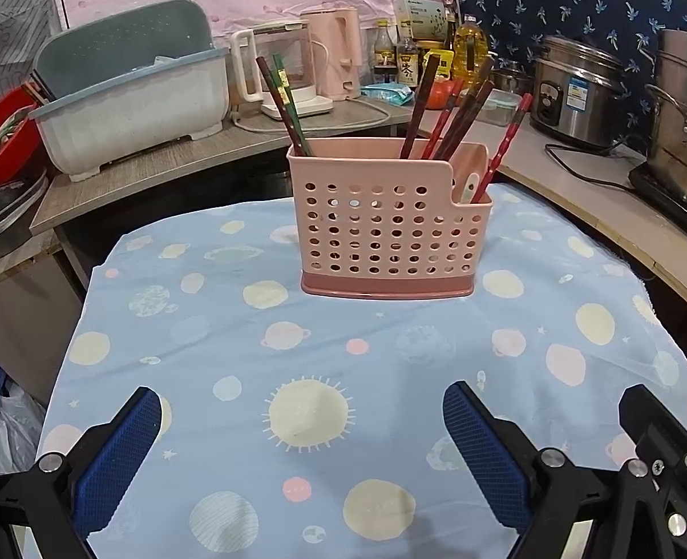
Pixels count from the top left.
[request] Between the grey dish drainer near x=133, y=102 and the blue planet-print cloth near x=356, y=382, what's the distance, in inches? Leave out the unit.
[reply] 23.4
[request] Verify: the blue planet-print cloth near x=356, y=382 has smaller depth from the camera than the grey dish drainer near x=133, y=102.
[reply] Yes
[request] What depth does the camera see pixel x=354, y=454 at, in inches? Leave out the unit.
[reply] 9.2
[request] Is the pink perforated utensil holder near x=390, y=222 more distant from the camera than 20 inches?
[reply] No
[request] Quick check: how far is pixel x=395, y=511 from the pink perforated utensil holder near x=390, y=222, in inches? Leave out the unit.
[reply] 9.1
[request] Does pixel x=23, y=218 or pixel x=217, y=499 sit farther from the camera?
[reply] pixel x=23, y=218
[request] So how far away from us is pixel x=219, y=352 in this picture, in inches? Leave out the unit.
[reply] 12.0
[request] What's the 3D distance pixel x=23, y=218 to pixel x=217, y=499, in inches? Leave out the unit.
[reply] 27.9
